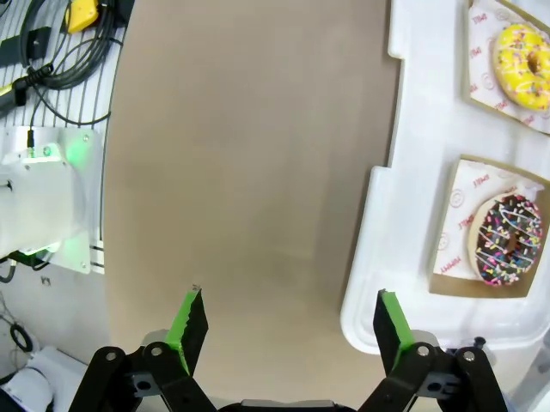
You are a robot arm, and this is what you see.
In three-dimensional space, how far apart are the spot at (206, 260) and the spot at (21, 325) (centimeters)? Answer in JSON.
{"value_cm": 203.5}

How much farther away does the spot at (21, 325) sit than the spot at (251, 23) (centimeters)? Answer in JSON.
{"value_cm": 116.5}

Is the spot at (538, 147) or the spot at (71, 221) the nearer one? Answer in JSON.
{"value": "spot at (538, 147)"}

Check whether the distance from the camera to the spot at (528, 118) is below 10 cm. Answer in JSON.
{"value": false}

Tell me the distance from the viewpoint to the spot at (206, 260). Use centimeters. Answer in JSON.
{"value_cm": 30.6}

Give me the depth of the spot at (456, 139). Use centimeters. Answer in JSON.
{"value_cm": 26.2}

